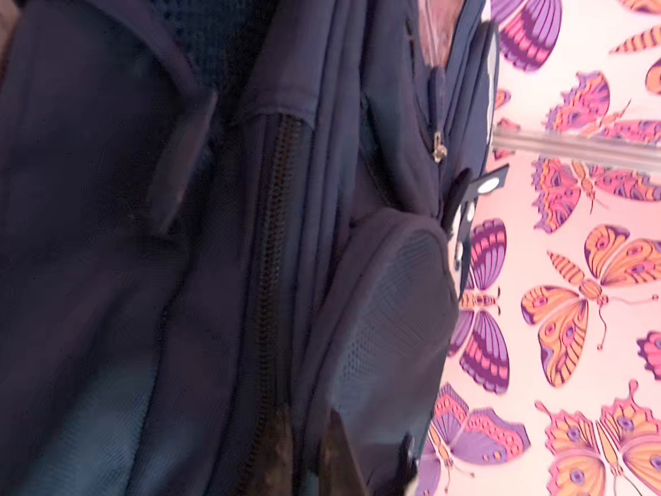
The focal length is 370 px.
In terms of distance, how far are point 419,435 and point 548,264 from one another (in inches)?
27.24

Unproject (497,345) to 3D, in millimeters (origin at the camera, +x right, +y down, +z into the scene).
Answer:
(328, 178, 768)

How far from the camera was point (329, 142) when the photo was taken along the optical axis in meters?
0.094

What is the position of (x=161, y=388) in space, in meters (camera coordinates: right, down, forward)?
(-0.047, 0.036, 0.101)

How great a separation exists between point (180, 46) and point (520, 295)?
2.685 ft

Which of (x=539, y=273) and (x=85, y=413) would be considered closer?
(x=85, y=413)

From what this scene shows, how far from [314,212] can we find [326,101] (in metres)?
0.026

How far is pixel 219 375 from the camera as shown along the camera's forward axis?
0.100m

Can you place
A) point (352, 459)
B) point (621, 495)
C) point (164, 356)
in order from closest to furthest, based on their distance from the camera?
point (352, 459) → point (164, 356) → point (621, 495)

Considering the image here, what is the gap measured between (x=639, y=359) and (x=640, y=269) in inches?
5.84

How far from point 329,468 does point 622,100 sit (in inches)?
31.69

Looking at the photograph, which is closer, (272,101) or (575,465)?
(272,101)

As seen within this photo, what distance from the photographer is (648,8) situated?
486 millimetres

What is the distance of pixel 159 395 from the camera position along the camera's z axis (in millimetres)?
101

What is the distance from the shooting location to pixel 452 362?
79.1 cm

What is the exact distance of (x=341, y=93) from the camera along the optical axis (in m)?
0.093

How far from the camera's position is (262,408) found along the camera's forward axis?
0.097 metres

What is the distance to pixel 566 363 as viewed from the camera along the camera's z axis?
2.367 ft

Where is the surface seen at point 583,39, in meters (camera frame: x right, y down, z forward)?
(0.375, -0.293, 0.557)

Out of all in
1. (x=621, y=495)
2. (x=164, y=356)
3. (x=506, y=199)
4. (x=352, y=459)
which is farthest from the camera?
(x=506, y=199)

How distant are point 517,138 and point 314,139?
2.835 ft

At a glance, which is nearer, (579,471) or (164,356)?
(164,356)

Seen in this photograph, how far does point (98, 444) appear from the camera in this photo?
3.74 inches
